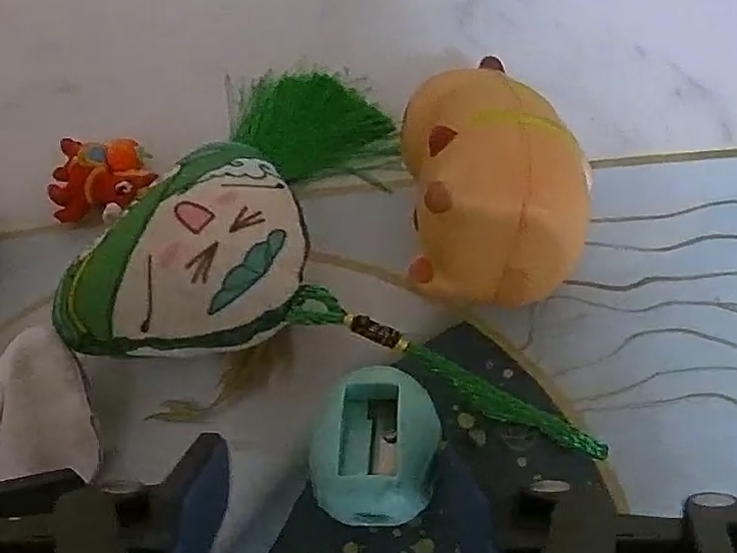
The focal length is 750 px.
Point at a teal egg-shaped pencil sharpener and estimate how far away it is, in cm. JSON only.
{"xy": [372, 456], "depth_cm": 16.5}
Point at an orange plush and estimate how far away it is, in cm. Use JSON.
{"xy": [500, 171], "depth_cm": 16.7}
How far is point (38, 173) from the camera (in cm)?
28.9
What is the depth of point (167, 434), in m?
0.200
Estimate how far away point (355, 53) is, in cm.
28.5
